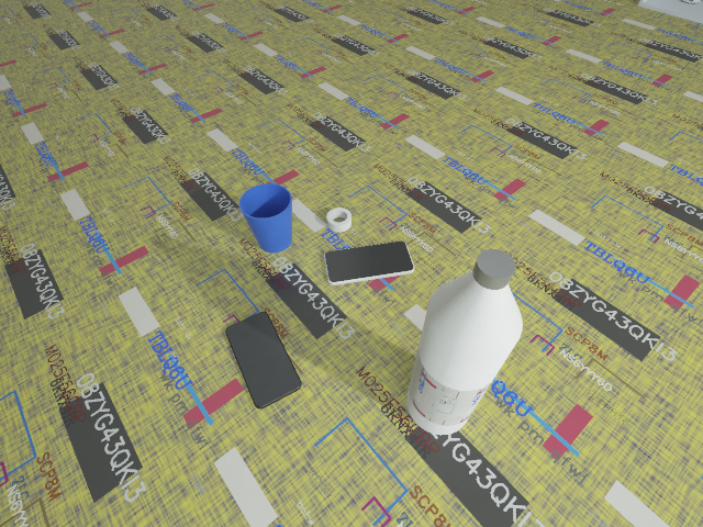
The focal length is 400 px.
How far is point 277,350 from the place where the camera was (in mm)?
609

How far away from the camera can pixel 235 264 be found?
72.8cm

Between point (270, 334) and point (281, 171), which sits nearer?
point (270, 334)

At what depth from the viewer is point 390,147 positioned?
938 mm

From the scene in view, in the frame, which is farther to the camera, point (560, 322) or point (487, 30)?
point (487, 30)

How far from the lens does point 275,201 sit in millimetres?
734

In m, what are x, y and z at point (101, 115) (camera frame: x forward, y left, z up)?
(1.048, 0.651, 0.385)

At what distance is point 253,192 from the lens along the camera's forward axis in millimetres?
709

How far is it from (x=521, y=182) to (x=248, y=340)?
63.7 centimetres

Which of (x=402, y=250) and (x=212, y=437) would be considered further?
(x=402, y=250)

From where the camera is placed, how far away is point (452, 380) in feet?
1.324

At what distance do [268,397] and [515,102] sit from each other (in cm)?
95.1

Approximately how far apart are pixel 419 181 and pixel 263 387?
1.731 feet

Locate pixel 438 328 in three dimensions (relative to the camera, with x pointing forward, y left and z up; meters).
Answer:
(0.368, -0.080, -0.060)

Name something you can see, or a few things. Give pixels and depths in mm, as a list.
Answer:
- phone (263, 360): 600 mm
- cup (268, 205): 740 mm
- bottle (464, 344): 355 mm

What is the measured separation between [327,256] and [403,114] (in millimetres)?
505

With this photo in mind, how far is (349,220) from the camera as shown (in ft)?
2.511

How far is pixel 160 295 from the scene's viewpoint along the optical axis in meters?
0.687
